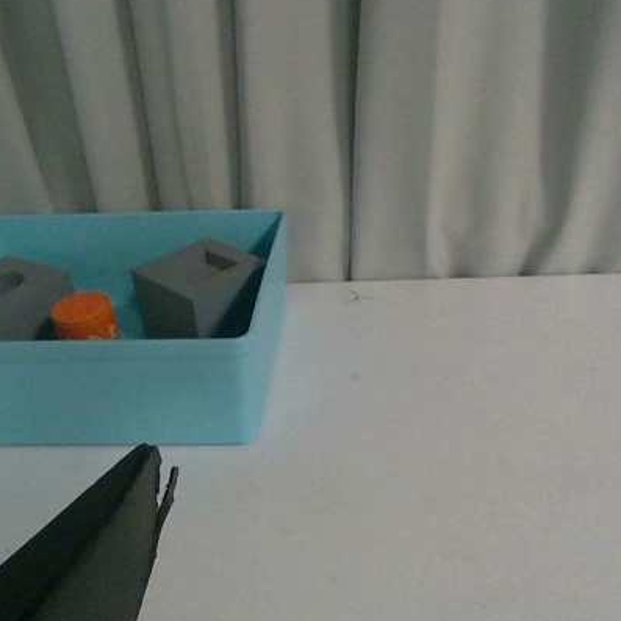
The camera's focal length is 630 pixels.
camera-to-orange cylinder distance: 49.2 cm
side shift to align with the orange cylinder: left: 21.1 cm
